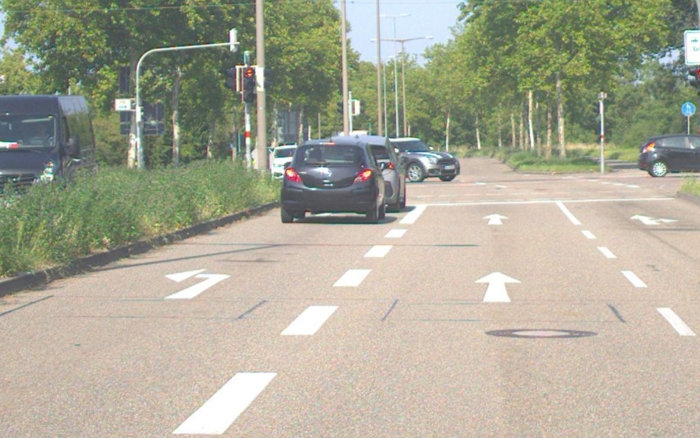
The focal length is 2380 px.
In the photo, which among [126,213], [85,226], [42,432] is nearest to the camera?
[42,432]

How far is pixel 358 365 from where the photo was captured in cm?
1571

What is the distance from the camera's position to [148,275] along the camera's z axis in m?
25.4

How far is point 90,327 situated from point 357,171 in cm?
2281

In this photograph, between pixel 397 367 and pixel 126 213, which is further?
pixel 126 213

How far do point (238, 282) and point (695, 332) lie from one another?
7298 millimetres

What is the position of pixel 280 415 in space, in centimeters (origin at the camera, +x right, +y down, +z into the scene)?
(-38, 105, 1293)

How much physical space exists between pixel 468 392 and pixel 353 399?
77 centimetres

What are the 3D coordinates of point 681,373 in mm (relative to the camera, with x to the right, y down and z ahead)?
(2128, 986, 15257)

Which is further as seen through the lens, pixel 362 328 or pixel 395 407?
pixel 362 328

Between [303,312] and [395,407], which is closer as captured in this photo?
[395,407]

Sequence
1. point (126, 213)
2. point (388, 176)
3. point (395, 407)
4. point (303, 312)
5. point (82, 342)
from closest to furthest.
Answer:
point (395, 407)
point (82, 342)
point (303, 312)
point (126, 213)
point (388, 176)

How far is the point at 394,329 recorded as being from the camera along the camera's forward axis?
61.8 ft

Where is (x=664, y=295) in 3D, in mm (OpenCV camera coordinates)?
(2983, 727, 22564)

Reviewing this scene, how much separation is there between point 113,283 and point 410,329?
6209 millimetres

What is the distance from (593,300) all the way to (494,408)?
8.84 metres

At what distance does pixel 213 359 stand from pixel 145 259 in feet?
40.5

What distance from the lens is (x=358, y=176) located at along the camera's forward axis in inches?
1619

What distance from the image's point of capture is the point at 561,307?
828 inches

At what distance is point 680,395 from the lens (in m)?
13.9

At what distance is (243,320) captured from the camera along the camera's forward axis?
19.6 m

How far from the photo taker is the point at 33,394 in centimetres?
1393

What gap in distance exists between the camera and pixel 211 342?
17.3 metres
